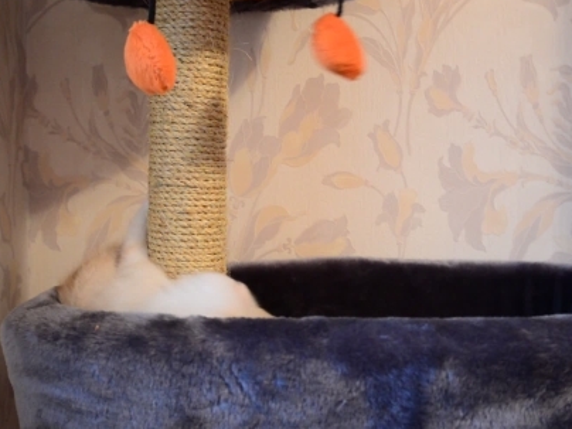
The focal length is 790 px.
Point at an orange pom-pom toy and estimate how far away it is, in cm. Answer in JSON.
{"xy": [149, 58], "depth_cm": 72.6}
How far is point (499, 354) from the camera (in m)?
0.659
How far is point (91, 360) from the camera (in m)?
0.679
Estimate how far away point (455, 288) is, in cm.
108.1
